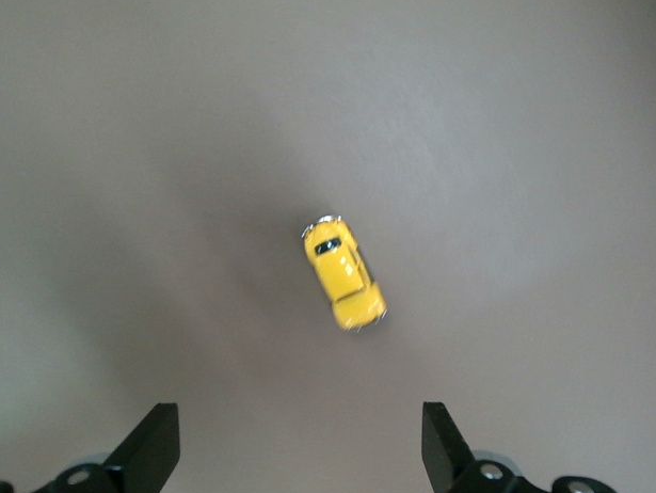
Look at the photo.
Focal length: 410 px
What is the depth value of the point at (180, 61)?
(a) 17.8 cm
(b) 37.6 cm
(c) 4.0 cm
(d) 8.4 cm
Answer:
(b) 37.6 cm
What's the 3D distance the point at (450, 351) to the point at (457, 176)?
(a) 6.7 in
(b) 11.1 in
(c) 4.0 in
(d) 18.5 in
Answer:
(a) 6.7 in
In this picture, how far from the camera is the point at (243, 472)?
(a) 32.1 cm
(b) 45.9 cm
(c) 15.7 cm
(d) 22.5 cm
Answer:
(b) 45.9 cm
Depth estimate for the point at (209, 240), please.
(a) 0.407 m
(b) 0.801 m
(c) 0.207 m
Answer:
(a) 0.407 m
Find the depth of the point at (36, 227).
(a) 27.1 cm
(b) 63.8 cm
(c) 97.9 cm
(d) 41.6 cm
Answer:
(d) 41.6 cm
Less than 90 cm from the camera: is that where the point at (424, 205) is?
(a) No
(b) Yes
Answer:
(b) Yes
